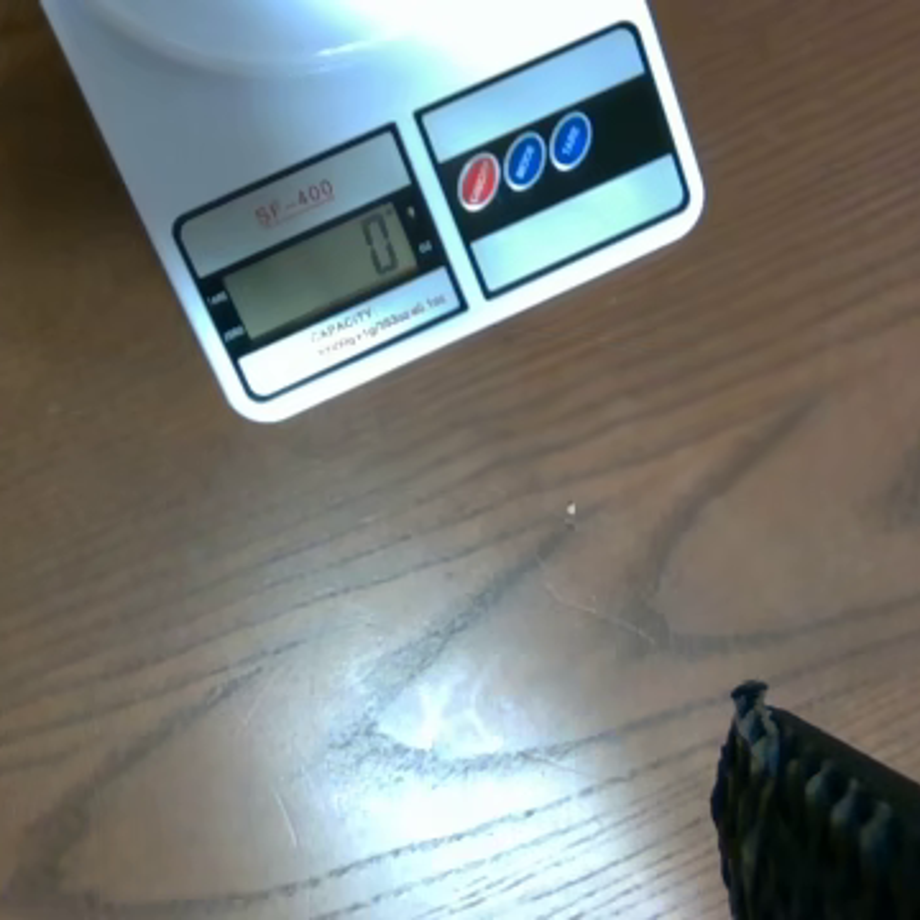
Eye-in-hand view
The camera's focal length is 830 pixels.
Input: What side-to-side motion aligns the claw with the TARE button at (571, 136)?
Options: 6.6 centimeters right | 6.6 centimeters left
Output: 6.6 centimeters right
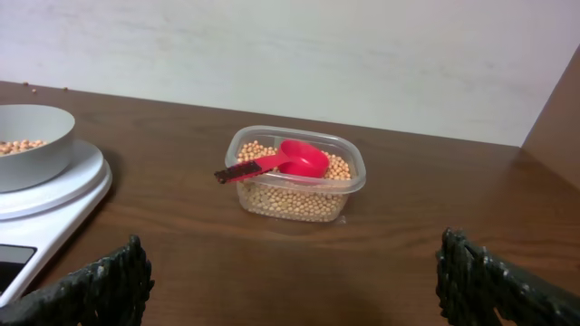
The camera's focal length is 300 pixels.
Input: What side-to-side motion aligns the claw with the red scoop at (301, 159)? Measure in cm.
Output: 1.5 centimeters right
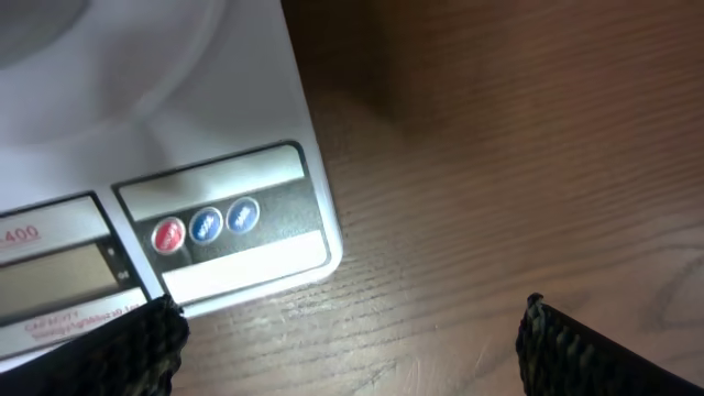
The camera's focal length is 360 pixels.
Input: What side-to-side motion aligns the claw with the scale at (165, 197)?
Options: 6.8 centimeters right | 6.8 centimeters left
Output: 6.8 centimeters left
